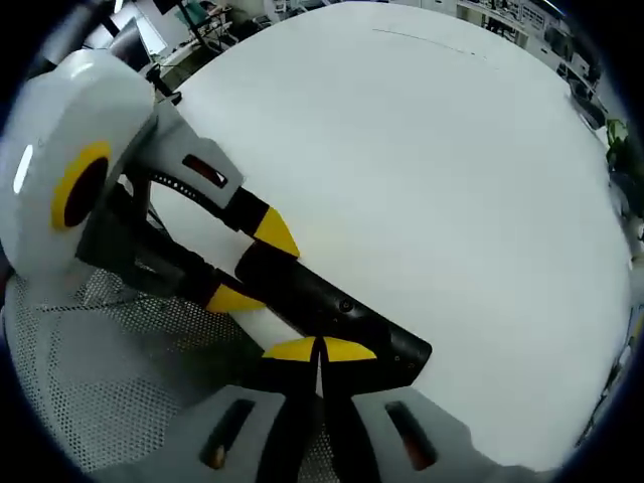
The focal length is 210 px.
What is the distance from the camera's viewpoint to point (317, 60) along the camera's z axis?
10.08 inches

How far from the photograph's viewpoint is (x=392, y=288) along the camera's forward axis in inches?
5.45

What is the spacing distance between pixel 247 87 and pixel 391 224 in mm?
324

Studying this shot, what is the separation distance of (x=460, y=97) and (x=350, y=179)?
20.2cm

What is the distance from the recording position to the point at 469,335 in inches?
4.49

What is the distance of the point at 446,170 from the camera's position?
15.5 cm

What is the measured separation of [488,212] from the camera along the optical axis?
0.446ft

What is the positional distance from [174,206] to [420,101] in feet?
1.03

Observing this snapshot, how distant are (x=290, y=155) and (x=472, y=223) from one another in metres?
0.17

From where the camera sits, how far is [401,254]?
14.4 cm

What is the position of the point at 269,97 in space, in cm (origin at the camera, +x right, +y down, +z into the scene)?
(-7.1, -20.2, 24.0)

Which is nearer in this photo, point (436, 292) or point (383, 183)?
point (436, 292)

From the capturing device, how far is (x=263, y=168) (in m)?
0.20

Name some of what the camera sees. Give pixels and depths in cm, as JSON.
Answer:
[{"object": "table", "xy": [433, 181], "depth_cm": 15.5}, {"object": "remote control", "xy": [332, 312], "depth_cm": 13.0}]

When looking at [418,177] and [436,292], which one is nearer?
[436,292]

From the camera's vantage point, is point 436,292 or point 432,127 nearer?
point 436,292

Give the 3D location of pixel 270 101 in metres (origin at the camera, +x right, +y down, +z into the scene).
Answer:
(-0.068, -0.190, 0.235)

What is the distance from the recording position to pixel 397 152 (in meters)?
0.17
